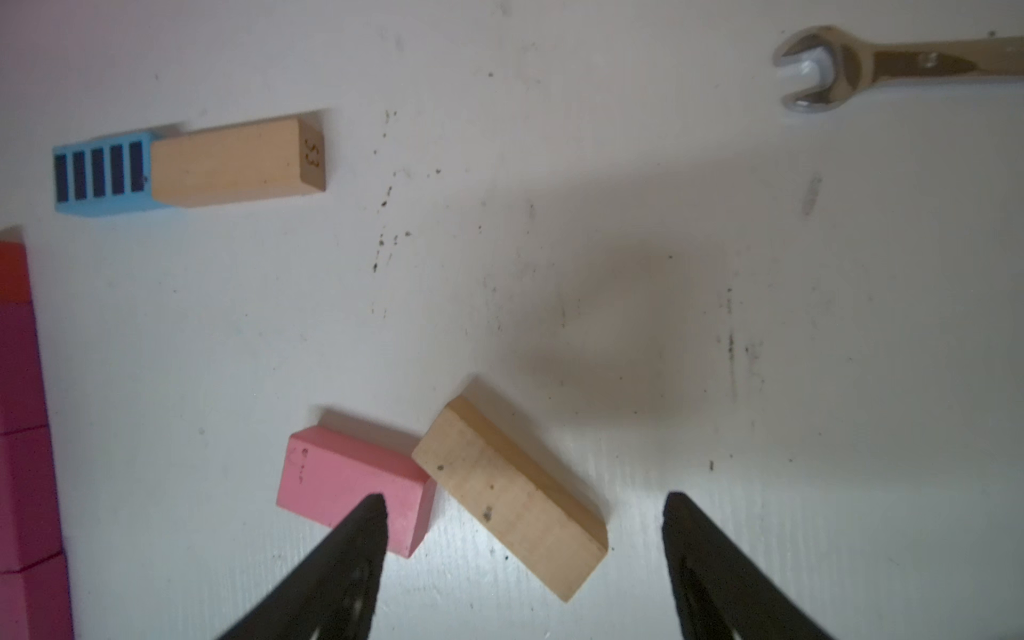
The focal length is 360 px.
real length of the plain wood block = 8 centimeters.
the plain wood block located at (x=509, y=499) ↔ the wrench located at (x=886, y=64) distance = 20 centimeters.
